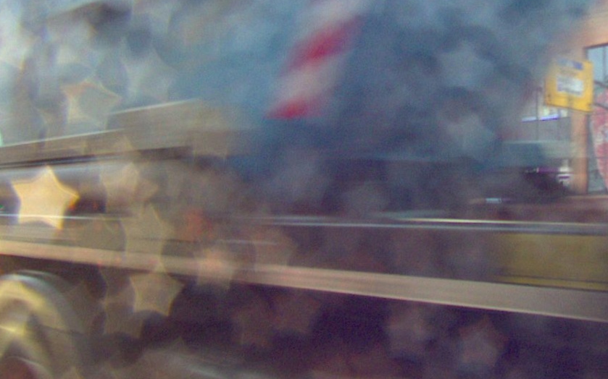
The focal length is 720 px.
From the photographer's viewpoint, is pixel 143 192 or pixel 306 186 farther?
pixel 306 186

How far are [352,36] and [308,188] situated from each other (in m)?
0.64

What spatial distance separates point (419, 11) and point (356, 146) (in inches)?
22.7

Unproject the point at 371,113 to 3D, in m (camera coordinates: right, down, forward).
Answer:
(0.25, -0.28, 2.72)

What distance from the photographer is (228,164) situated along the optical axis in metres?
2.46

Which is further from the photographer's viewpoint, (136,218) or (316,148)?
(136,218)

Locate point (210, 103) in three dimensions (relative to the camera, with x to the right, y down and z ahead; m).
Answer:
(-0.35, -0.32, 2.83)

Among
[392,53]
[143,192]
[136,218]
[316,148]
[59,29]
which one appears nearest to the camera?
[143,192]

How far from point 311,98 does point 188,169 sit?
0.54 metres

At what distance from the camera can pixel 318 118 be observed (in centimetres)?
270

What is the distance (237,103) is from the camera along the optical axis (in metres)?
2.72

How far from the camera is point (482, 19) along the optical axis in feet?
9.50

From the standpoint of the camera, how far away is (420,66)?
111 inches

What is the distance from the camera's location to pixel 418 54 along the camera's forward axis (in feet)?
8.86

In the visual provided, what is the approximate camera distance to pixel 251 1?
2.56 meters

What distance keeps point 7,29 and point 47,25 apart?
20cm

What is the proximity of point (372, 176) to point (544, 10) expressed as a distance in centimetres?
105

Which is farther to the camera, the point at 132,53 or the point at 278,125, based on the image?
the point at 132,53

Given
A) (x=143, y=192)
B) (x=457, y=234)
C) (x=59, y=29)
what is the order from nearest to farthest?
(x=143, y=192)
(x=457, y=234)
(x=59, y=29)

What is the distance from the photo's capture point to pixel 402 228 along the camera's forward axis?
2858mm

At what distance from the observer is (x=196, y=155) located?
2.30 metres

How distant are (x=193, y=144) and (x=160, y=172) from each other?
0.23 m

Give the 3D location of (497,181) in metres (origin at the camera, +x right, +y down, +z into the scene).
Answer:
(1.00, -0.04, 3.65)
